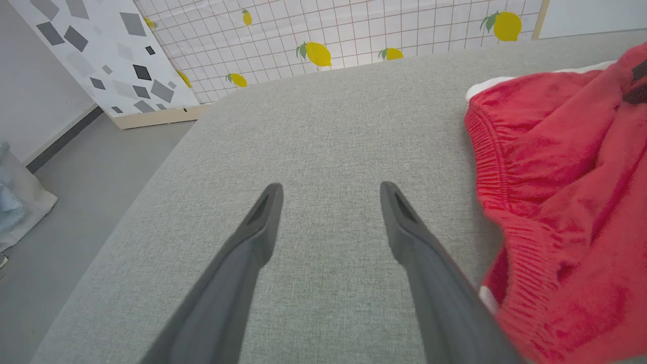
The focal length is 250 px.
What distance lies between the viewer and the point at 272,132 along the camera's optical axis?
0.297m

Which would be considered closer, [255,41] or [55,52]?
[255,41]

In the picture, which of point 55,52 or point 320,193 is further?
point 55,52

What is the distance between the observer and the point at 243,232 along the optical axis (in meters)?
0.079

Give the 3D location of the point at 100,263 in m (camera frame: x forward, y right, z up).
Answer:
(0.241, -0.225, -0.092)

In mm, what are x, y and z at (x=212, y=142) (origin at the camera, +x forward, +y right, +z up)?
(324, -145, 39)

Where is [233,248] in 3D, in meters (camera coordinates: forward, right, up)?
(0.072, -0.026, -0.023)

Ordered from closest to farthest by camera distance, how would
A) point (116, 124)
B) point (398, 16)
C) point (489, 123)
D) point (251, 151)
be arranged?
point (489, 123) → point (251, 151) → point (398, 16) → point (116, 124)

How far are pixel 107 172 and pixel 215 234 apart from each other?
1261 mm

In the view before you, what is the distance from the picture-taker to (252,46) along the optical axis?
881mm

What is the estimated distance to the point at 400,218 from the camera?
0.087m

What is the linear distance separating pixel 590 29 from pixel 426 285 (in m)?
1.296

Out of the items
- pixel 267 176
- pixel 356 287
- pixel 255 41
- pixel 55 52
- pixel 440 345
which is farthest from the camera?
pixel 55 52

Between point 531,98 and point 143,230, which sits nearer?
point 531,98

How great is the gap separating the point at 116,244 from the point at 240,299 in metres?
0.274

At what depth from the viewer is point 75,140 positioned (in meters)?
1.472

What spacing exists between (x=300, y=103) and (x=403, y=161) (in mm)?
173

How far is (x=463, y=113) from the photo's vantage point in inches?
9.24

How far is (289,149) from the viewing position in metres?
0.265

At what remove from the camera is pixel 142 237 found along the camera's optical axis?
0.795ft

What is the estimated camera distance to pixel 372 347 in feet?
0.447

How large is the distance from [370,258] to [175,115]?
130.9 centimetres

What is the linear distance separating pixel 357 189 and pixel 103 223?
1.080m
